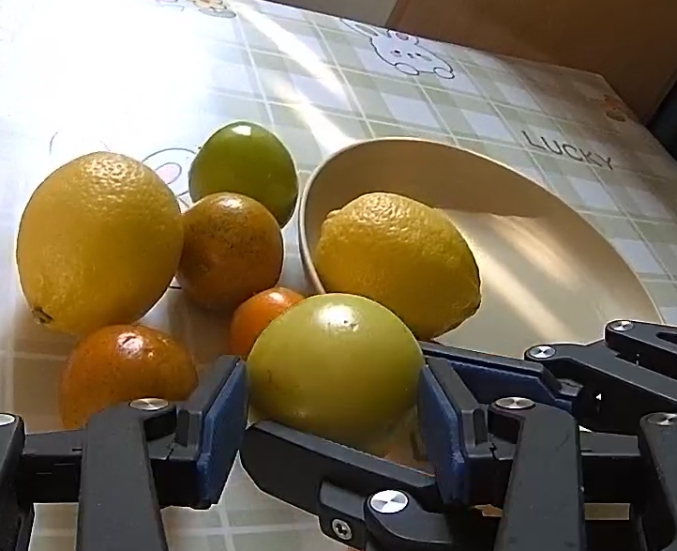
Input: How far away does the plate lemon at (401, 264) sit from the point where this was shot?
Output: 24.6 cm
Input: How far away does the table lemon at (101, 240) sit from the point where this was shot?
Output: 20.0 cm
Input: How far away does the orange at (129, 372) sit from the point where this was shot?
Output: 18.0 cm
Input: How far away does the apple at (336, 367) sit from the point where this was shot?
Output: 14.5 cm
